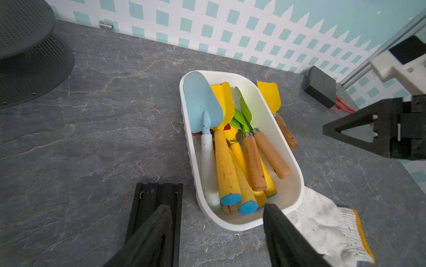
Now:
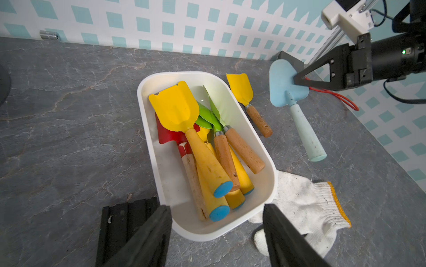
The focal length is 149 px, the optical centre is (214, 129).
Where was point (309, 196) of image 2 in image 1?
[330, 218]
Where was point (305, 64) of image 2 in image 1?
[337, 83]
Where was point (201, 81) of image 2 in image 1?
[235, 83]
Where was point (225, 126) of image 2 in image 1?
[254, 128]
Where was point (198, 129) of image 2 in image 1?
[227, 128]
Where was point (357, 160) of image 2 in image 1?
[386, 192]
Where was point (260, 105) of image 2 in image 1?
[286, 116]
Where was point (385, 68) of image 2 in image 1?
moved
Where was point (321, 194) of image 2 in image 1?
[344, 220]
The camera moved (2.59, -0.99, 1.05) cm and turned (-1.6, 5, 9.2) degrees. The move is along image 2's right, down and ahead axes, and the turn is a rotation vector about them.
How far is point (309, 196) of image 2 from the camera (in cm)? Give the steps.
Match in image 1: (330, 218)
Lens distortion: small, but non-square pixels can throw off triangulation
Depth by eye ≈ 27.7 cm
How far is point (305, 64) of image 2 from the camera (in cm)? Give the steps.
Match in image 1: (337, 83)
Lens distortion: small, but non-square pixels can throw off triangulation
Depth by eye ≈ 69.2 cm
